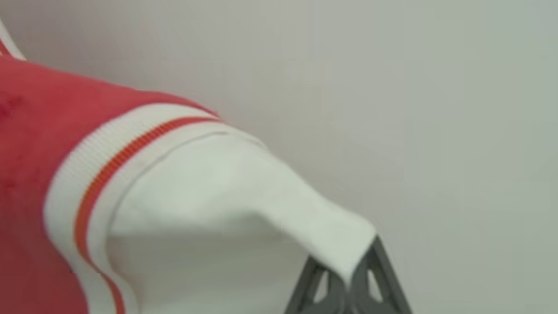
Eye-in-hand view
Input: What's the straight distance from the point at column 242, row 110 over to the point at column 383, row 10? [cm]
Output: 9.9 cm.
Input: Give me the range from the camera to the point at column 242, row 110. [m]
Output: 0.284 m.
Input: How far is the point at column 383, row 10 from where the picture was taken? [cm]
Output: 23.8 cm.
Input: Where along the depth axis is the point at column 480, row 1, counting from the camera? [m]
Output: 0.219 m.
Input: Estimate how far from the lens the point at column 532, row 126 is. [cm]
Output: 22.4 cm.
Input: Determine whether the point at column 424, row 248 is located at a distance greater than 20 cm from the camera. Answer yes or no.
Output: Yes.
